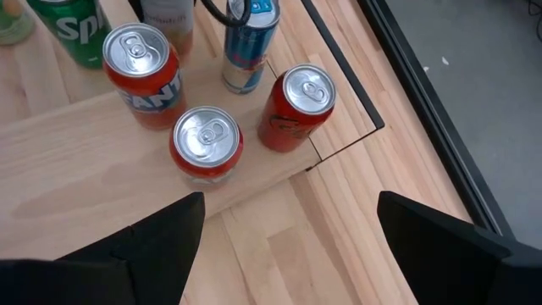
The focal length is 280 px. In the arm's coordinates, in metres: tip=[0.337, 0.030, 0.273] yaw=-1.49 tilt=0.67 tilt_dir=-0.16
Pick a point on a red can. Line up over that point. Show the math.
Red can: at (300, 104)
Spot straight below the gripper: (237, 225)
Offset right in the image ~ 0.043 m
Offset up in the image ~ 0.106 m
Image right, in the arm's axes = (cos(yaw), sin(yaw)) = (cos(-1.49), sin(-1.49)) = (0.081, -0.997)
Image up, in the arm's axes = (-sin(yaw), cos(yaw)) = (0.997, 0.081)
Move = offset right * image right + offset up * image up = 0.043 * (0.081, -0.997) + 0.106 * (0.997, 0.081) = (0.109, -0.034) m
Goal = tip + move = (0.337, 0.030) + (0.109, -0.034) = (0.446, -0.004) m
Distance to move = sqrt(0.109**2 + (-0.034)**2) = 0.114 m
Lined up before moving (within 0.02 m)? 0.114 >= 0.02, so no
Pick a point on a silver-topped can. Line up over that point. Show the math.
Silver-topped can: at (206, 139)
Spot straight below the gripper: (237, 225)
Offset right in the image ~ -0.042 m
Offset up in the image ~ 0.065 m
Image right, in the arm's axes = (cos(yaw), sin(yaw)) = (cos(-1.49), sin(-1.49)) = (0.081, -0.997)
Image up, in the arm's axes = (-sin(yaw), cos(yaw)) = (0.997, 0.081)
Move = offset right * image right + offset up * image up = -0.042 * (0.081, -0.997) + 0.065 * (0.997, 0.081) = (0.061, 0.047) m
Goal = tip + move = (0.337, 0.030) + (0.061, 0.047) = (0.398, 0.077) m
Distance to move = sqrt(0.061**2 + 0.047**2) = 0.077 m
Lined up before moving (within 0.02 m)? 0.077 >= 0.02, so no
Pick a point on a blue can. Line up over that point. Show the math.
Blue can: at (247, 41)
Spot straight below the gripper: (237, 225)
Offset right in the image ~ -0.009 m (measured in the arm's xy plane; from this camera angle, the point appears right of the landing spot)
Offset up in the image ~ 0.175 m
Image right, in the arm's axes = (cos(yaw), sin(yaw)) = (cos(-1.49), sin(-1.49)) = (0.081, -0.997)
Image up, in the arm's axes = (-sin(yaw), cos(yaw)) = (0.997, 0.081)
Move = offset right * image right + offset up * image up = -0.009 * (0.081, -0.997) + 0.175 * (0.997, 0.081) = (0.174, 0.023) m
Goal = tip + move = (0.337, 0.030) + (0.174, 0.023) = (0.511, 0.053) m
Distance to move = sqrt(0.174**2 + 0.023**2) = 0.176 m
Lined up before moving (within 0.02 m)? 0.176 >= 0.02, so no
